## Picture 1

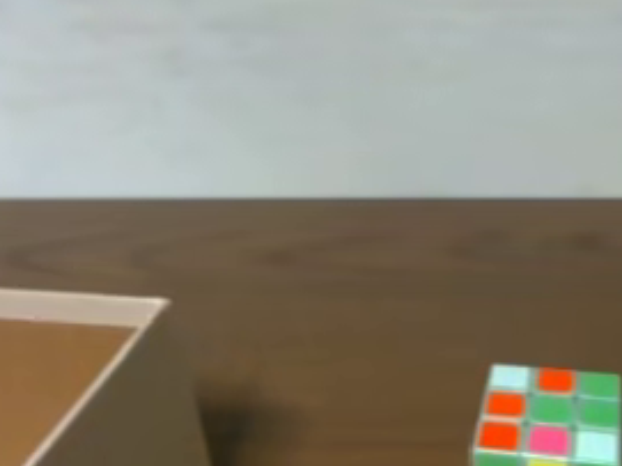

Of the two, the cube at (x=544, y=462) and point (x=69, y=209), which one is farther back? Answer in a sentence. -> Point (x=69, y=209) is the more distant one.
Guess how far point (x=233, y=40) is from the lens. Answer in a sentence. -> It's about 58.9cm away.
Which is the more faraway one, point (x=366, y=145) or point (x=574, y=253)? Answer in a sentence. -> Point (x=366, y=145) is further.
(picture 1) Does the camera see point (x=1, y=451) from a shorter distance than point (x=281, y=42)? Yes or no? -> Yes.
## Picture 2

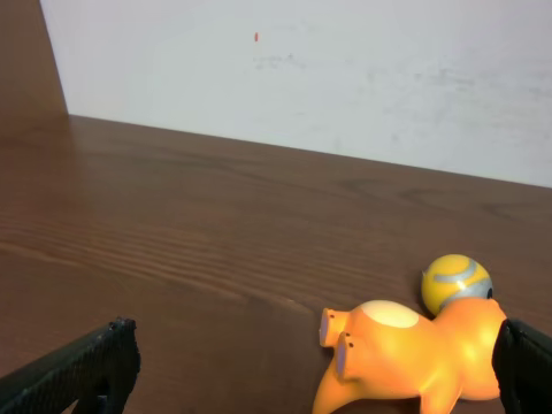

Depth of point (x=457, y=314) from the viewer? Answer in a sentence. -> The depth is 24.8cm.
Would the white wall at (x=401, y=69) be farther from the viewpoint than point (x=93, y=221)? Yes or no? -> Yes.
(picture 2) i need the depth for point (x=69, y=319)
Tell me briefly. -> Roughly 31.2cm from the viewpoint.
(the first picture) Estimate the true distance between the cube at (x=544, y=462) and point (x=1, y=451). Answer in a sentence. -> It comes to 23.7cm.
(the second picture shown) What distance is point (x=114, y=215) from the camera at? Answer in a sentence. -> The depth is 43.9cm.
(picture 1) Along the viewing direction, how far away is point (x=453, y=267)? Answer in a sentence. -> The depth is 49.8cm.
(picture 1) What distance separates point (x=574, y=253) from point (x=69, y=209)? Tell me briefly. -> Somewhere around 40.1cm.
